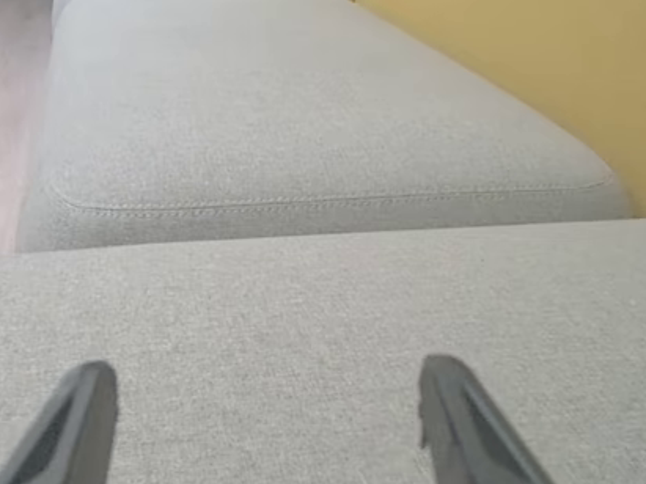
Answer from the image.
Tell me if the point at x=91, y=96 is farther away than the point at x=58, y=269. (yes/no)
Answer: yes
What's the range from the camera to the point at x=245, y=458?
Answer: roughly 28.5 centimeters
Is the point at x=417, y=156 or is the point at x=115, y=41 the farther one from the camera?
Answer: the point at x=115, y=41
Camera-to-point at x=121, y=360 range?
Answer: roughly 33.9 centimeters
What distance separates the point at x=25, y=333 from the camera?
Answer: roughly 35.9 centimeters
Can you measure the point at x=115, y=41 to the point at x=91, y=96?
Answer: roughly 23.6 centimeters
